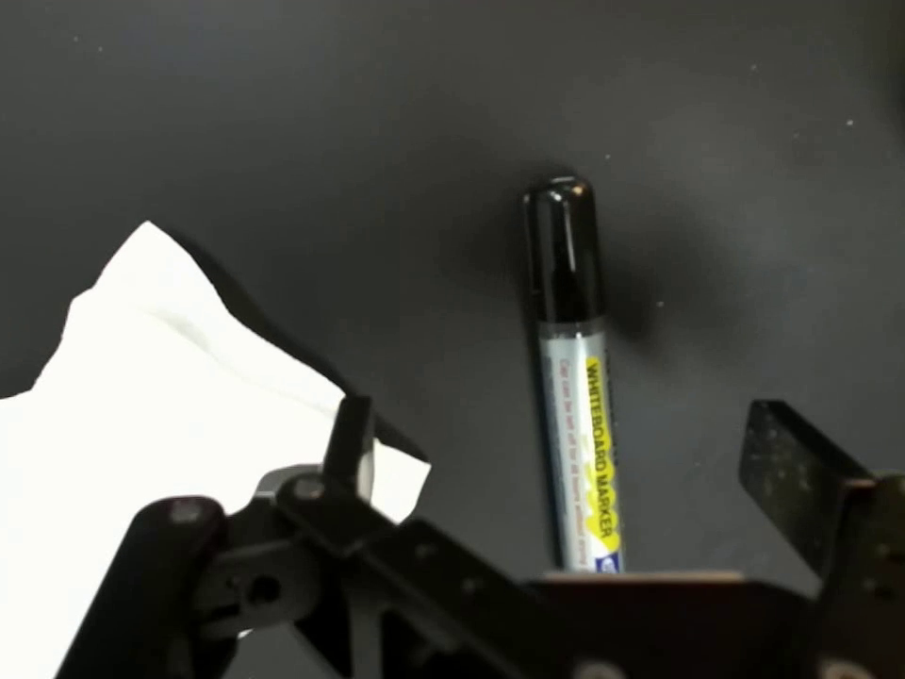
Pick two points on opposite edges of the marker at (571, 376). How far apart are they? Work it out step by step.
Physical span ≈ 1.8 cm
Opposite edges: (542, 379), (607, 373)
Apparent span = sqrt((607 - 542)^2 + (379 - 373)^2) = 65 px
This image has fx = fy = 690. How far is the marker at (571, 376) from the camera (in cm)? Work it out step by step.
Depth = focal length * physical span / apparent span = 690 * 1.8 / 65 = 19.1 cm
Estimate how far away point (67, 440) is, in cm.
19.8
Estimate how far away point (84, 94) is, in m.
0.17
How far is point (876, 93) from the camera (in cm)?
17.6
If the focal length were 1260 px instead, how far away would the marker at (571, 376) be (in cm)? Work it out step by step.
Depth = focal length * physical span / apparent span = 1260 * 1.8 / 65 = 34.9 cm
